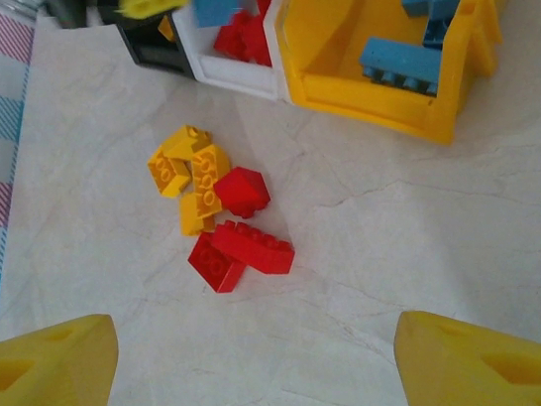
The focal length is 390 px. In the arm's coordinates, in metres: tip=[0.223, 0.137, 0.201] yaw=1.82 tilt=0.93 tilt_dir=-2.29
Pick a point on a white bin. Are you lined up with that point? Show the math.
White bin: pixel (233, 73)
Where the gripper would land if lowered vertically: (444, 304)
Offset right in the image ≈ -0.134 m
Offset up in the image ≈ 0.189 m
Image right, in the arm's axes = (cos(yaw), sin(yaw)) = (cos(1.82), sin(1.82)) = (-0.247, 0.969)
Image up, in the arm's axes = (-sin(yaw), cos(yaw)) = (-0.969, -0.247)
Move = offset right * image right + offset up * image up = -0.134 * (-0.247, 0.969) + 0.189 * (-0.969, -0.247) = (-0.150, -0.177) m
Target = tip + move = (0.223, 0.137) + (-0.150, -0.177) = (0.073, -0.040) m
Distance to move = sqrt((-0.150)^2 + (-0.177)^2) = 0.232 m
Lined up (within 0.02 m)? 0.232 >= 0.02, so no
